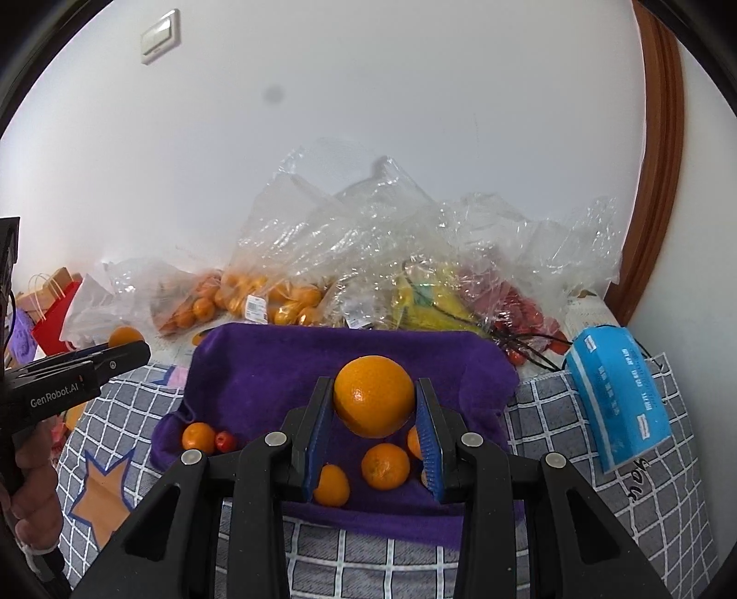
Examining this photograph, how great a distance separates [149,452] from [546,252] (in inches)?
23.60

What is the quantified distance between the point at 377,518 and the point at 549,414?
207 mm

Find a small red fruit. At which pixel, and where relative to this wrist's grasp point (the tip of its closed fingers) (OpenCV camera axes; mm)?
(226, 441), offset (-155, 96, 117)

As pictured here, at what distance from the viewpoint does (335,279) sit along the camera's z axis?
38.3cm

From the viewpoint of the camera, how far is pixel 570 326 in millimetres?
336

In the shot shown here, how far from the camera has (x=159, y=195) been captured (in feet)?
1.223

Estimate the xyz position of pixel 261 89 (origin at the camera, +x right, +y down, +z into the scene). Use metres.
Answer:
(-0.153, -0.306, 0.274)

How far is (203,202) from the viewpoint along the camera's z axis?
15.22 inches

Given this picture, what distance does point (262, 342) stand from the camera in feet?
1.143

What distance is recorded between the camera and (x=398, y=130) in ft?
1.026

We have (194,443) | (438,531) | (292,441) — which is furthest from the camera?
(194,443)

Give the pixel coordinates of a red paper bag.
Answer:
(55, 317)

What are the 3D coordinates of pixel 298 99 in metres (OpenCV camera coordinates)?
(-0.099, -0.283, 0.288)

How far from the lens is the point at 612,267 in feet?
0.949

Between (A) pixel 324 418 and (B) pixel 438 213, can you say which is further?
(B) pixel 438 213

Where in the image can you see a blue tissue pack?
(617, 396)

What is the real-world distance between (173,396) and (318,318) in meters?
0.237

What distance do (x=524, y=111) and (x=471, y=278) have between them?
0.825ft

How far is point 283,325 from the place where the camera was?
37.1cm

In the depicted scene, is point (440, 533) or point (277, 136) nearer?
point (440, 533)
